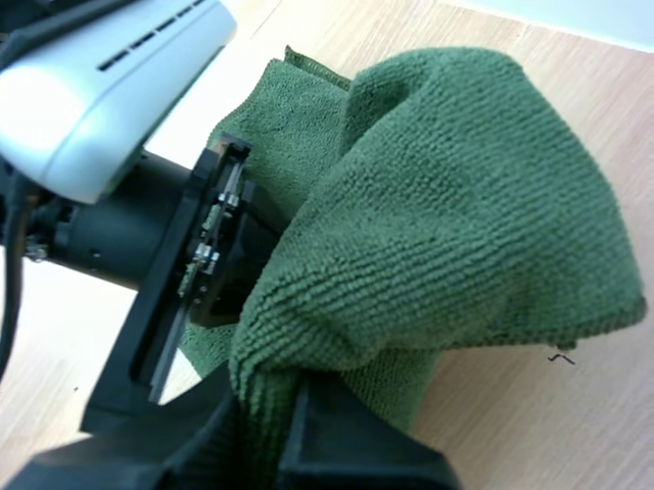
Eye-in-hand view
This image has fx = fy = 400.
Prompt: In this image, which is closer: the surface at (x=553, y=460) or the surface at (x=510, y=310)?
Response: surface at (x=510, y=310)

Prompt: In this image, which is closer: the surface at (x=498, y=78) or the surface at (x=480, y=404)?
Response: surface at (x=498, y=78)

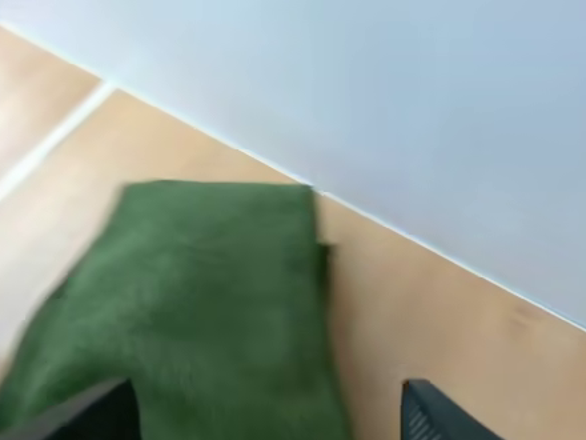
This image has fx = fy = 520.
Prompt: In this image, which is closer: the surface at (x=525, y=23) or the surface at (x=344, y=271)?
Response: surface at (x=525, y=23)

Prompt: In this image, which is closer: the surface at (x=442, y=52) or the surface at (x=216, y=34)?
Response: surface at (x=442, y=52)

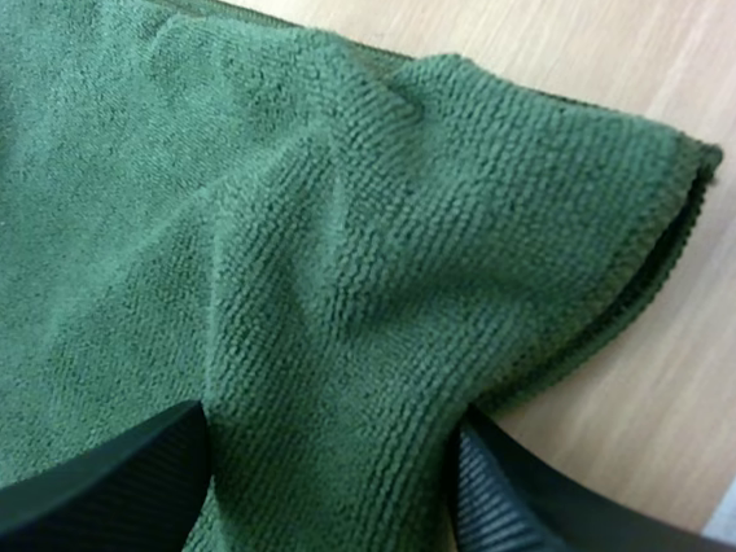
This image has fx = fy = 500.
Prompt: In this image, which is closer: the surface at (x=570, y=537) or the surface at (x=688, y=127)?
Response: surface at (x=570, y=537)

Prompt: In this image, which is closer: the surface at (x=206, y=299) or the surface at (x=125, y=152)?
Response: surface at (x=206, y=299)

